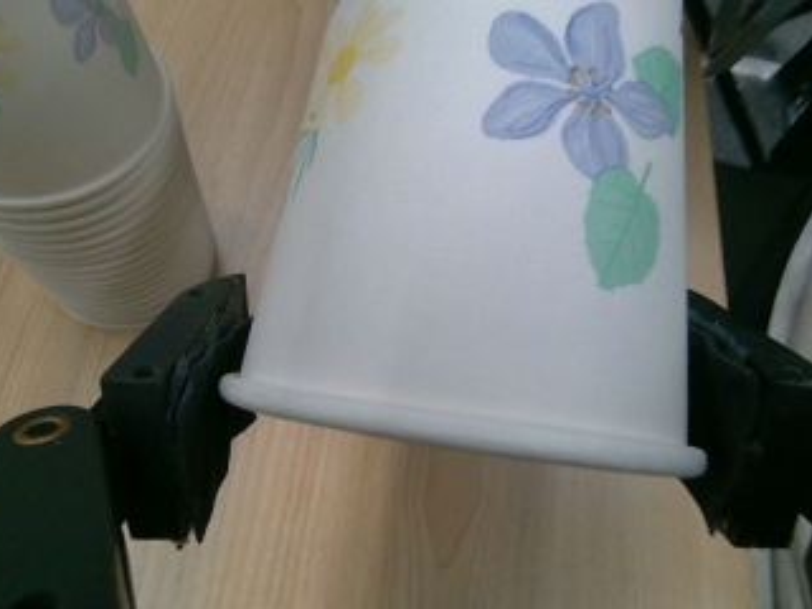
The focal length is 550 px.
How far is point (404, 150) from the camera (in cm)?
7.1
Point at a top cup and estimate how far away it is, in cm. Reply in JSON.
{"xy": [13, 90], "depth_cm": 11.8}
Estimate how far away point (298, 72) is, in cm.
29.4
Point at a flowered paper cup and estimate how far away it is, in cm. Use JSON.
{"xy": [470, 315], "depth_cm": 6.5}
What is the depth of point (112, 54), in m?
0.132
